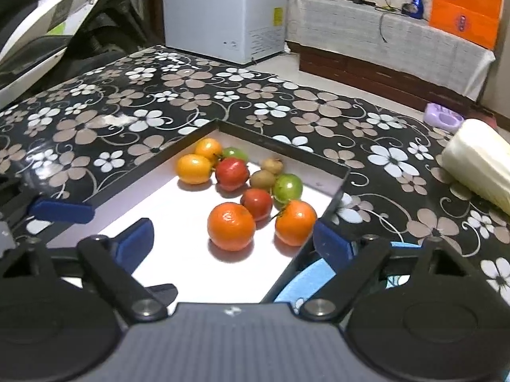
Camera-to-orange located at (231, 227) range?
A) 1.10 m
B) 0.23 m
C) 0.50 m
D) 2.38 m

B

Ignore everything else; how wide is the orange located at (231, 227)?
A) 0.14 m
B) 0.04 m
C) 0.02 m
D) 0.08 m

B

